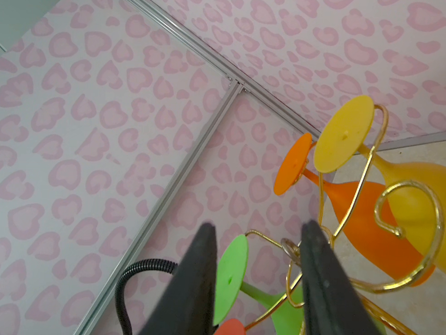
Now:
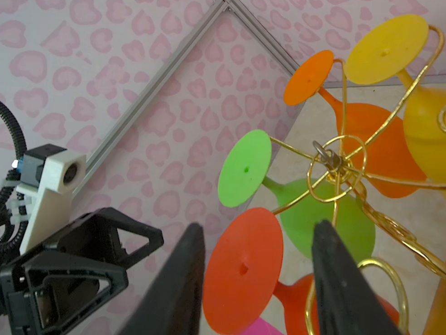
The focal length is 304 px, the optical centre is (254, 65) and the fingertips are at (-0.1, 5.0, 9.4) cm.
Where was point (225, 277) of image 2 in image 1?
out of view
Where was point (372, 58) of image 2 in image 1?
[335, 142]
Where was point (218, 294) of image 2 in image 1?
out of view
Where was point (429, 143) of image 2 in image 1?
[414, 225]
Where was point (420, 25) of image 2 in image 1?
[367, 106]
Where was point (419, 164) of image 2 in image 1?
[416, 247]
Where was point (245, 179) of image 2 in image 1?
[227, 291]
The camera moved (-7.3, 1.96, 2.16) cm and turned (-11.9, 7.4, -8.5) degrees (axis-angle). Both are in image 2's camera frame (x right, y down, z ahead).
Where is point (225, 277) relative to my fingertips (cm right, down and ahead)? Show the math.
Match in image 1: out of view, so can't triangulate
Depth by eye ≈ 21.6 cm
Right of the camera ≈ -2.1 cm
Down from the camera ≈ 14.1 cm
Offset = (right, down, depth) - fingertips = (-2.1, 14.1, 21.6) - (-0.1, 5.0, 9.4) = (-2.0, 9.1, 12.2) cm
Would the fingertips close on that exact spot? no
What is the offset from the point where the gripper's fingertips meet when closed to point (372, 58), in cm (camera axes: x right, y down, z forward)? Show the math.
Match in image 1: (335, 142)
Lens distortion: small
Without the rotation = (335, 142) rotated by (11.9, -7.4, 8.5) degrees = (285, 84)
Parallax in x = 285 - 372 = -87 px
Pixels from centre = 285 - 254 = 31 px
Depth = (focal length × move right - pixels from centre × move ahead) / parallax = (304 × (-7.3) - 31 × 2.16) / (-87) = (-2219.2 - 66.96) / (-87) = -2286.16 / (-87) = 26.3 cm
Right of the camera = (x - centre x) × depth / focal length = (372 - 254) × 26.3 / 304 = 10.2 cm
Down from the camera = (y - centre y) × depth / focal length = (58 - 65) × 26.3 / 304 = -0.6 cm
Offset = (right, down, depth) - fingertips = (10.2, -0.6, 26.3) - (-0.1, 5.0, 9.4) = (10.3, -5.6, 16.9) cm
Would the fingertips close on that exact spot? no
